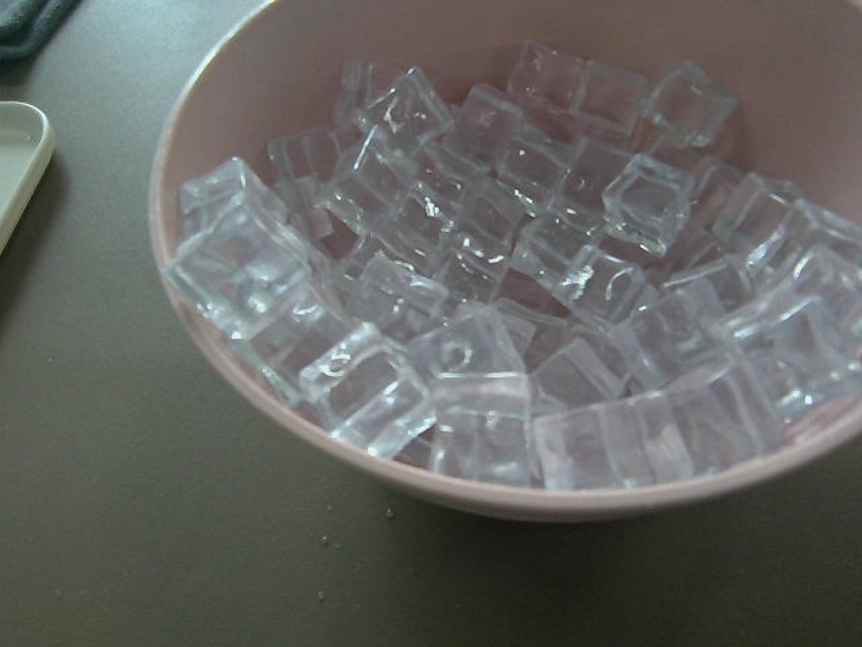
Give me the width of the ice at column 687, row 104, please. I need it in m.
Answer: approx. 0.029 meters
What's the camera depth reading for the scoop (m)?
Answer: approx. 0.315 meters
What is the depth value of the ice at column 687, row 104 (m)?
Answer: approx. 0.214 meters
